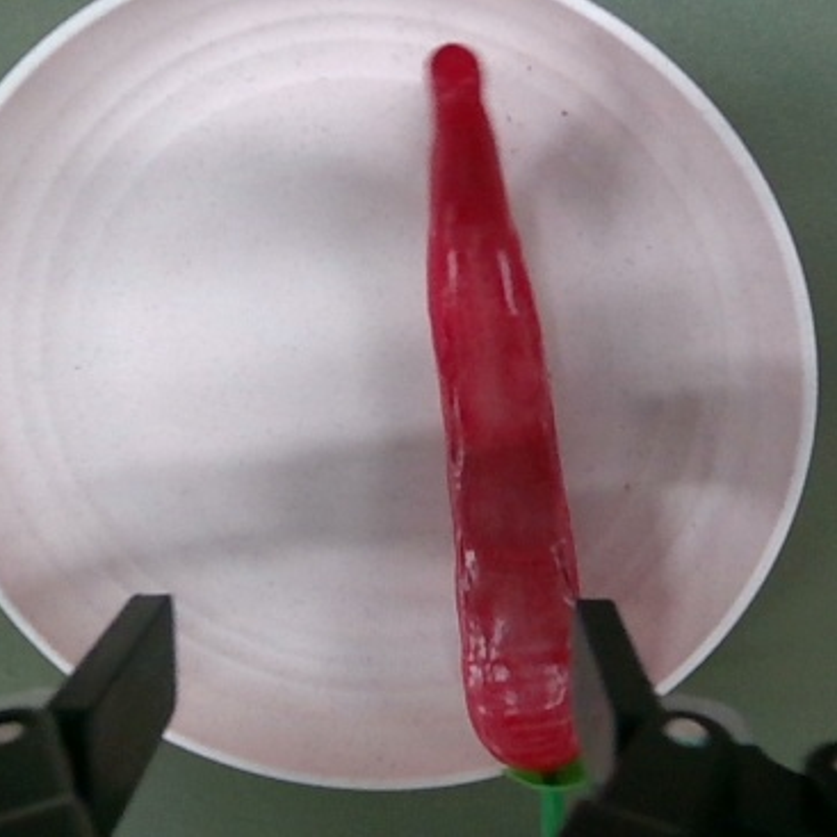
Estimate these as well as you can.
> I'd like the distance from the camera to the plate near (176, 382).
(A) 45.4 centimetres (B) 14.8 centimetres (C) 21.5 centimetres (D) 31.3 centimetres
C
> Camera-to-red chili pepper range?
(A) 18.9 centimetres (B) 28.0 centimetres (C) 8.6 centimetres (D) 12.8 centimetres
A
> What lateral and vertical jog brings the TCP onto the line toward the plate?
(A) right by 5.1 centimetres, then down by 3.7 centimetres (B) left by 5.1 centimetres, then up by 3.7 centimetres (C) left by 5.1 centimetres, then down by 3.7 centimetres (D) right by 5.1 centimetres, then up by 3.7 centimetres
B
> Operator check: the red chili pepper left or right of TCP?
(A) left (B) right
B
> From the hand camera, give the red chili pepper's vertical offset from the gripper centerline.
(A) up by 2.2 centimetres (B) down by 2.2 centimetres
A
